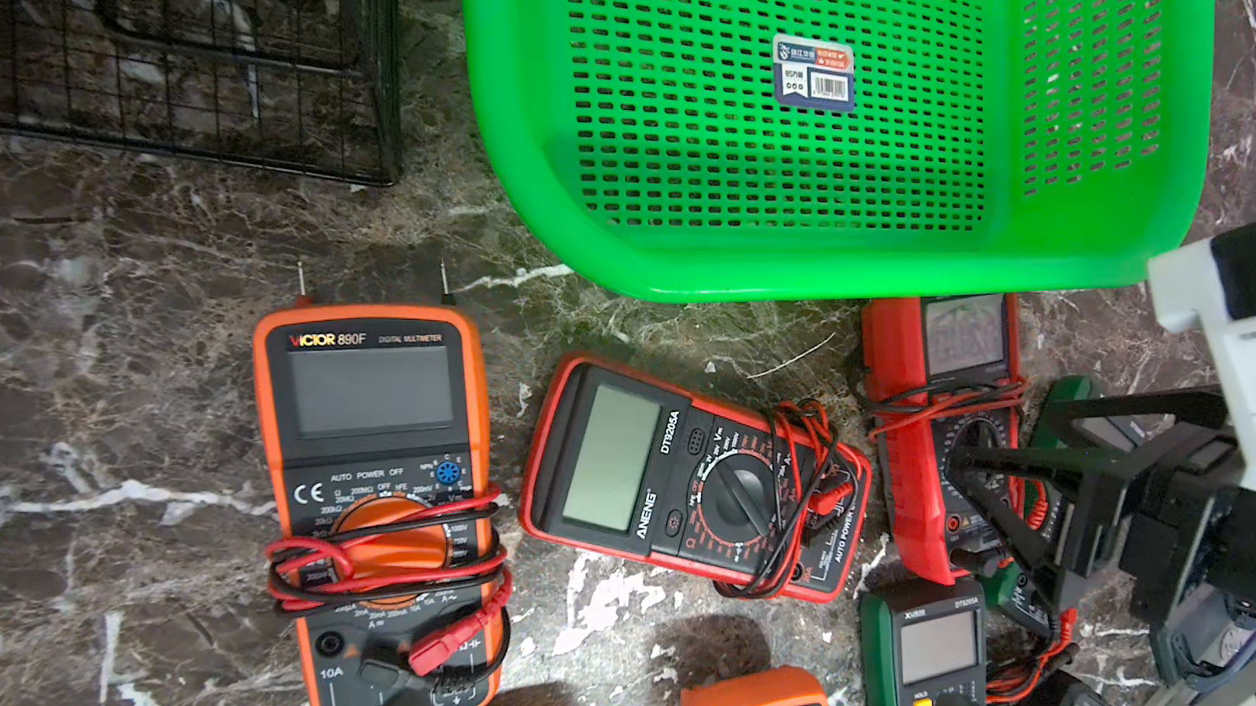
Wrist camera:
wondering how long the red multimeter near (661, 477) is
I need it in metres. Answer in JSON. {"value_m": 0.183}
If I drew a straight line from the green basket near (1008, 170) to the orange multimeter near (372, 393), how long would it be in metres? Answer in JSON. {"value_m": 0.394}
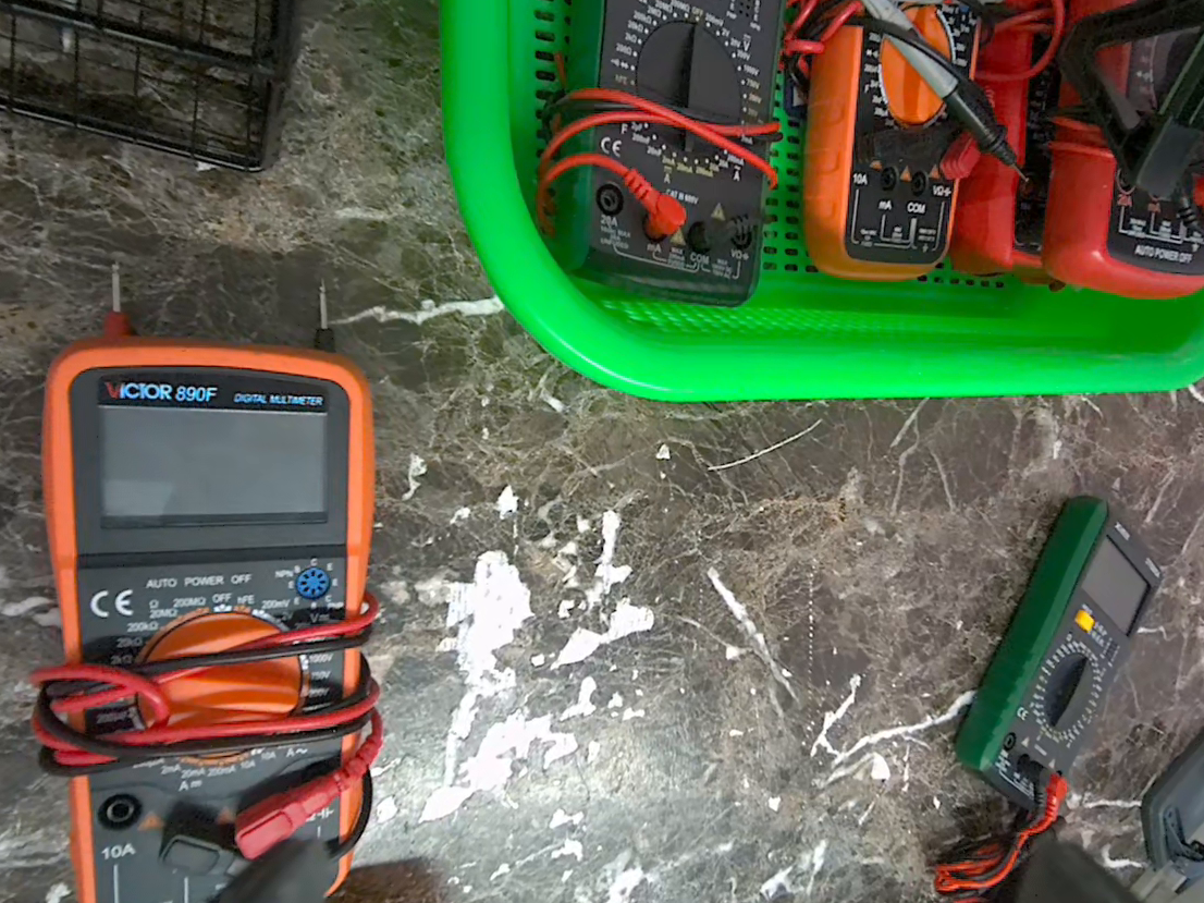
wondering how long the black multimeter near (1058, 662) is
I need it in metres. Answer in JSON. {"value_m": 0.165}
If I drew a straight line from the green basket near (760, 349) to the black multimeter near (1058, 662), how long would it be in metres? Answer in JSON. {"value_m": 0.313}
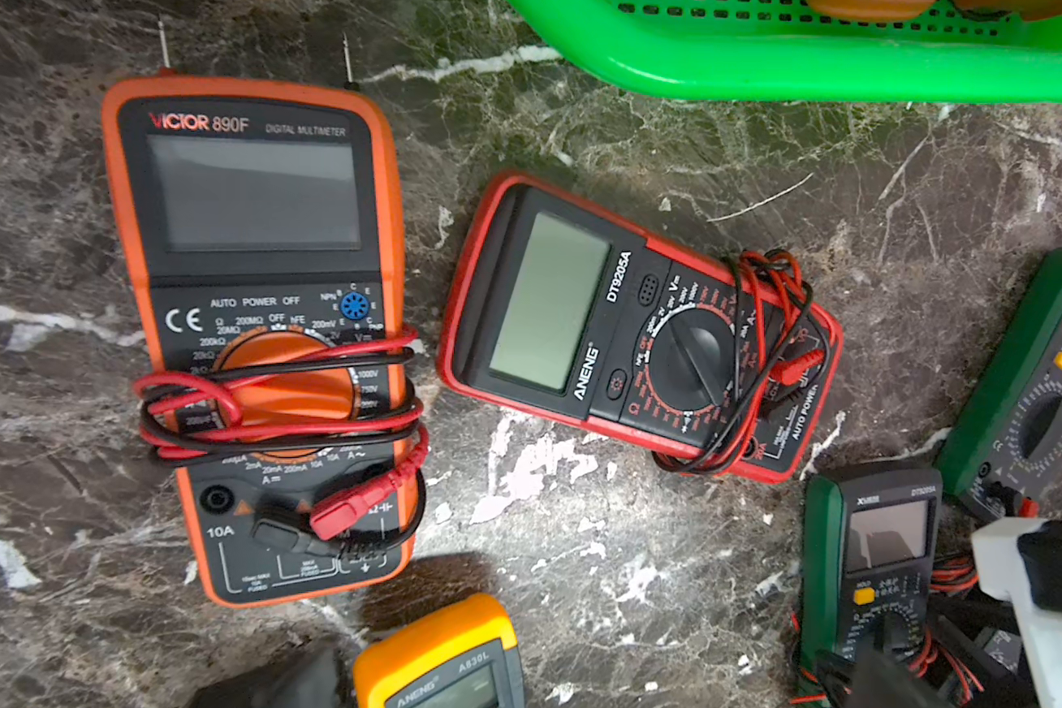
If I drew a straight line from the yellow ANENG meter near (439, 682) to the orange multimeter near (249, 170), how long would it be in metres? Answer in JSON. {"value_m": 0.196}
